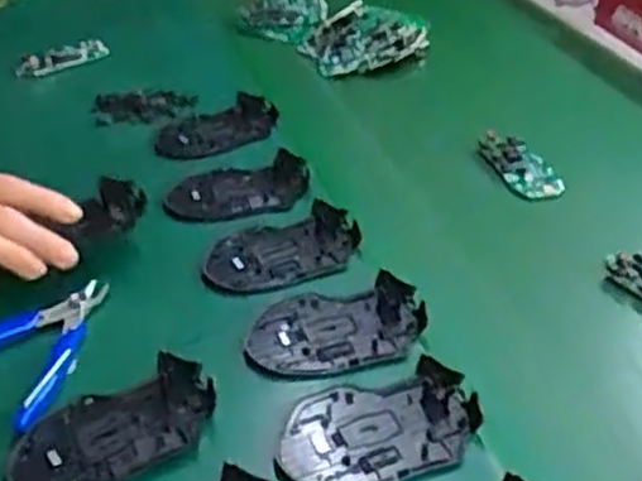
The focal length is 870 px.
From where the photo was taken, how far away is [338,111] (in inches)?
33.16

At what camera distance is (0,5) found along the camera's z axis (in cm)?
104.7

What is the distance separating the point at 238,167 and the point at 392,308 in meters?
0.241

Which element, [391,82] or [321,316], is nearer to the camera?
[321,316]

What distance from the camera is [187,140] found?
0.778m

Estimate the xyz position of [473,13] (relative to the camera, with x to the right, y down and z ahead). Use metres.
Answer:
(0.193, -0.288, 1.083)

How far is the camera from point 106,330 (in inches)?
22.68

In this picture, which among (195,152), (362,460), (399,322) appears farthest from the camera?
(195,152)

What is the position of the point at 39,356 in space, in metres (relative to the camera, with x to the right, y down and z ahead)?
(-0.181, 0.074, 0.560)

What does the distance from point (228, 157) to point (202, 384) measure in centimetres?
29.3

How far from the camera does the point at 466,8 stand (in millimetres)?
1088

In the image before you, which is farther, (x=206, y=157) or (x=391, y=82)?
(x=391, y=82)

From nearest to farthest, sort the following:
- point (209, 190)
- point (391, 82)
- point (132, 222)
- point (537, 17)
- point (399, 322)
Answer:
1. point (399, 322)
2. point (132, 222)
3. point (209, 190)
4. point (391, 82)
5. point (537, 17)

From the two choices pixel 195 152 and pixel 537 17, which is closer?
pixel 195 152

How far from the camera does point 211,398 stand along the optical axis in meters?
0.502

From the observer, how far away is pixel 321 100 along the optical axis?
2.797 feet

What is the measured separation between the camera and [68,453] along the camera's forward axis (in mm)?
482

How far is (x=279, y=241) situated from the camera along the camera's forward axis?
2.120ft

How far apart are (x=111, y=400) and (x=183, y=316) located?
8.4cm

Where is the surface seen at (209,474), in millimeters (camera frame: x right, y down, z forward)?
(-59, 123, 466)

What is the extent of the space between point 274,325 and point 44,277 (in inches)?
6.06

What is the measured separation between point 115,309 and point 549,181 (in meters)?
0.377

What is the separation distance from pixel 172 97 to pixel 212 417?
40.9 centimetres
